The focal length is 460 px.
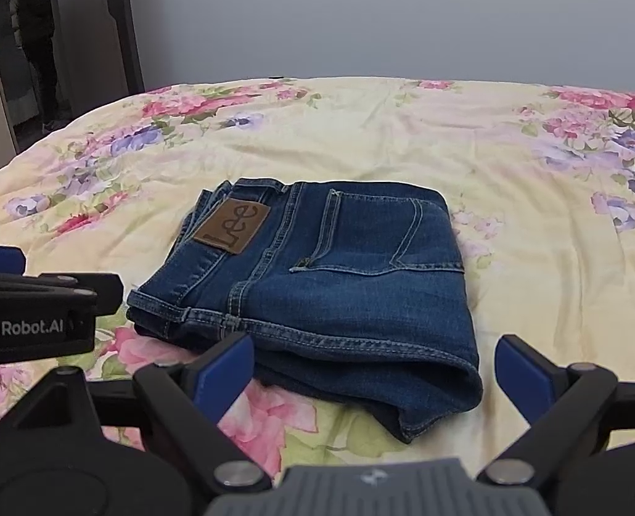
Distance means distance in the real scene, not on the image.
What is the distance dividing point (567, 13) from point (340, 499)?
78.79 inches

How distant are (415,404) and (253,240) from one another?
220 millimetres

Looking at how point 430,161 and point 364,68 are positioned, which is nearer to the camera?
point 430,161

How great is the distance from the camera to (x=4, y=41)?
10.736ft

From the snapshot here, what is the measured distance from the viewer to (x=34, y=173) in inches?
27.22

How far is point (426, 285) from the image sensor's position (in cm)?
33.5

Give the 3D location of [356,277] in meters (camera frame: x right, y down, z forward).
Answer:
(0.029, 0.015, 0.350)

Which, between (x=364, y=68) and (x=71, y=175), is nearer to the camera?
(x=71, y=175)

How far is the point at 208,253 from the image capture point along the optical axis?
0.406 meters

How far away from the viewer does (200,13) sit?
208.5cm

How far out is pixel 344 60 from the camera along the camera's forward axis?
6.421 ft

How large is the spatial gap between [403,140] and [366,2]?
1.478m

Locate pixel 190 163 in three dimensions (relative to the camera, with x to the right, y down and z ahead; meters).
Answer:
(-0.186, -0.134, 0.644)

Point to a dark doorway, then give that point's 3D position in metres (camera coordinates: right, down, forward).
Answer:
(36, 20), at (-2.841, -2.217, 3.452)

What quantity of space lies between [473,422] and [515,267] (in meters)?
0.177

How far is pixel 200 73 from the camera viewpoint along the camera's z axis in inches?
89.73

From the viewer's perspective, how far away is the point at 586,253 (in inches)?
15.37

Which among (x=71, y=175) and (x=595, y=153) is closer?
(x=595, y=153)

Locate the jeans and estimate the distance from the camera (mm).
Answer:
[320, 272], 351 mm
